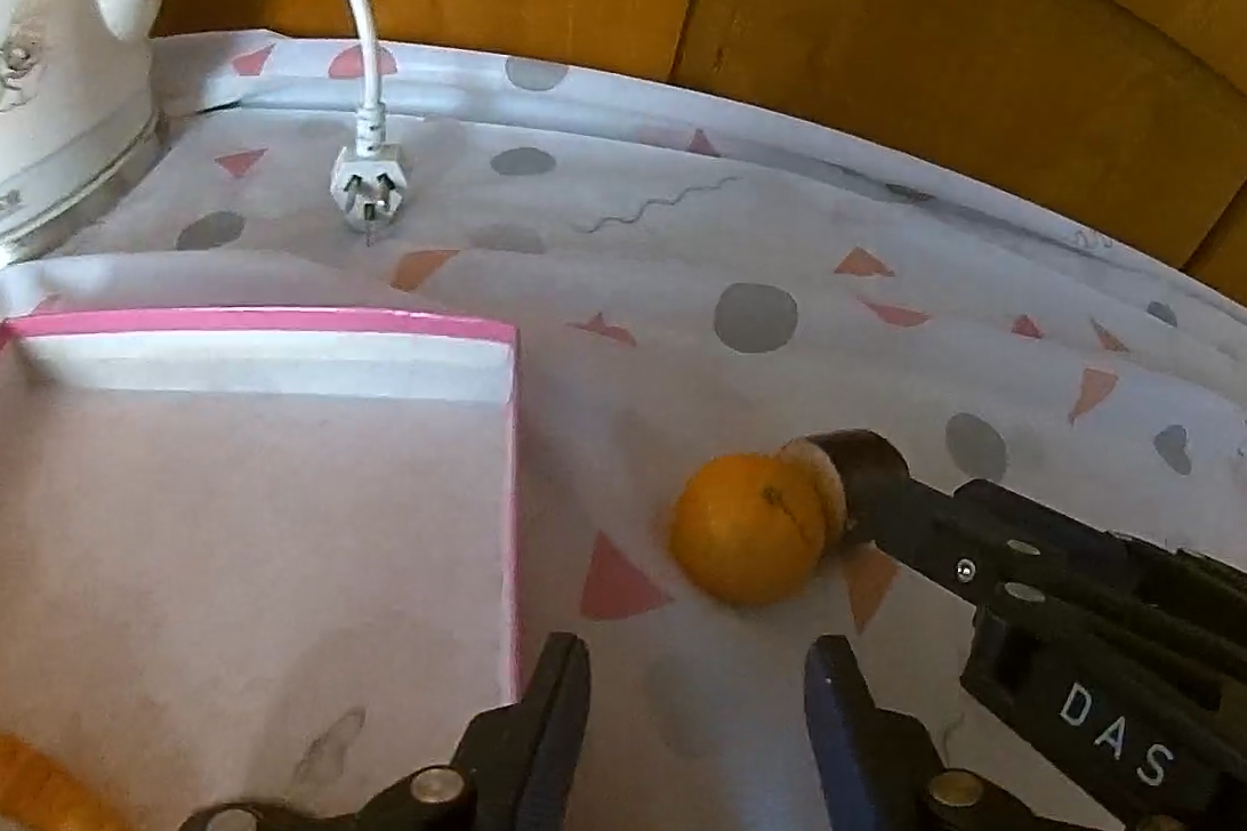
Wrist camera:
How far off is the orange at (749, 529) from whoever took this picture?
[A] 12 cm
[B] 17 cm
[C] 8 cm
[D] 5 cm
Answer: [B]
How far off is the tray from whoever took this picture?
[A] 40 cm
[B] 15 cm
[C] 25 cm
Answer: [B]
Distance between the orange at (749, 529) and the tray at (210, 555) please
[A] 27 cm
[B] 14 cm
[C] 52 cm
Answer: [B]
With the gripper opened to 1.8 cm, will the orange at (749, 529) fit between the fingers?
[A] No
[B] Yes
Answer: [A]
